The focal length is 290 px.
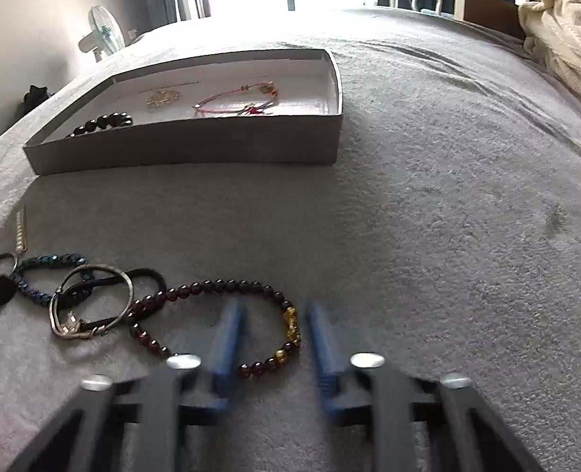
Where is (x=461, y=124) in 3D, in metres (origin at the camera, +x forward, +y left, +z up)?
(0.223, -0.161, 0.103)

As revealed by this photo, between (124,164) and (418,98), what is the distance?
0.927ft

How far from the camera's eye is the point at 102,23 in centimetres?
108.5

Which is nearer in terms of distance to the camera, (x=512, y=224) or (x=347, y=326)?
(x=347, y=326)

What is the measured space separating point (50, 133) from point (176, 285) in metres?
0.260

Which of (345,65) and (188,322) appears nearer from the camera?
(188,322)

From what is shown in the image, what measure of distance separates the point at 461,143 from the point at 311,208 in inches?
5.89

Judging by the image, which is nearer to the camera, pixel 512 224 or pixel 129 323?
pixel 129 323

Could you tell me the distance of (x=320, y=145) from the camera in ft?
0.572

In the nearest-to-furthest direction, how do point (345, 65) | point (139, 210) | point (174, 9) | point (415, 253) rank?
point (415, 253) → point (139, 210) → point (345, 65) → point (174, 9)

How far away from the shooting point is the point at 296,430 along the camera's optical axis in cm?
8.5

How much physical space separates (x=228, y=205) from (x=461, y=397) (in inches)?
5.67

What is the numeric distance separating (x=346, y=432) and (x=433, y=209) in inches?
4.92

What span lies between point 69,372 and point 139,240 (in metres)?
0.081

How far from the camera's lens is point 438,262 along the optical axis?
12.9 centimetres

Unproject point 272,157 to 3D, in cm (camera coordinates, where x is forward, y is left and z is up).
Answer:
(18.3, 1.1, 5.1)

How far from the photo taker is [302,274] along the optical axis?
130 millimetres

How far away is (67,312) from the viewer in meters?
0.109

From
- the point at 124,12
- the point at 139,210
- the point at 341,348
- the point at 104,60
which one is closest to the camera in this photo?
the point at 341,348

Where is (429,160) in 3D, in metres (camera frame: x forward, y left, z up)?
(0.183, -0.099, 0.053)

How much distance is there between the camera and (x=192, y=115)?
0.249 meters

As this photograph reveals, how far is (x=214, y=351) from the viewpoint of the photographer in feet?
0.264

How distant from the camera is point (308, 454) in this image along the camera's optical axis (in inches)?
3.07
